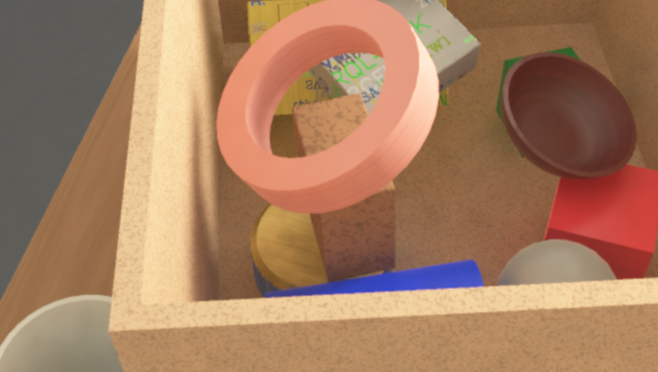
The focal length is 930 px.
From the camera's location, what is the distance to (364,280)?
19.08 inches

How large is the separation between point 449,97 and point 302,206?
0.259 metres

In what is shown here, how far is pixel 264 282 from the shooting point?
536 millimetres

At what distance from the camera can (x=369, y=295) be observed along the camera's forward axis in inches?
11.82

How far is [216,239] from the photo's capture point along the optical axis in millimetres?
568

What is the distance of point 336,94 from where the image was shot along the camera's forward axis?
55.3 cm

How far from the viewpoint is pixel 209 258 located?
1.703 feet

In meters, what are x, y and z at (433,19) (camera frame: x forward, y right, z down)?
(0.553, 0.062, -0.098)

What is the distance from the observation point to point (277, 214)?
556 mm

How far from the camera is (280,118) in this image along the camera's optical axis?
658 mm

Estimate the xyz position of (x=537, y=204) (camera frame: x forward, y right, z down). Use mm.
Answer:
(603, 134, 12)

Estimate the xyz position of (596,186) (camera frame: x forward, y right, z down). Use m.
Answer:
(0.531, 0.151, 0.000)

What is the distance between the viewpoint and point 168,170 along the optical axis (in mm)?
380
